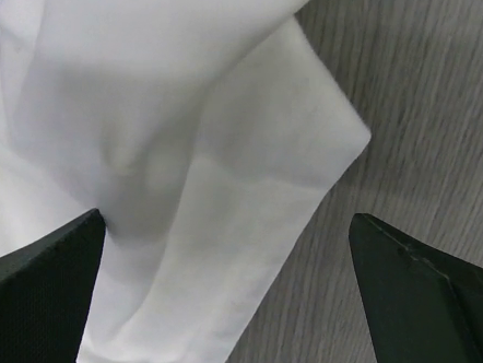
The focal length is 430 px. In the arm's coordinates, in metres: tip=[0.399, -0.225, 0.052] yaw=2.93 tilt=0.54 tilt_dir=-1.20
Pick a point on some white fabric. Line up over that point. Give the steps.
White fabric: pixel (181, 140)
Going straight down, the gripper lands at: (256, 178)
Error right in the image ~ -0.029 m
Error up in the image ~ 0.017 m
Image right, in the arm's axes = (cos(yaw), sin(yaw)) = (cos(2.93), sin(2.93)) = (-0.978, 0.210)
Image up, in the arm's axes = (-sin(yaw), cos(yaw)) = (-0.210, -0.978)
Move = error right * image right + error up * image up = -0.029 * (-0.978, 0.210) + 0.017 * (-0.210, -0.978) = (0.025, -0.023) m
Target = tip + move = (0.399, -0.225) + (0.025, -0.023) = (0.424, -0.248) m
Length of the move = sqrt(0.025**2 + (-0.023)**2) = 0.034 m
Lined up already (within 0.02 m)? 0.034 >= 0.02, so no
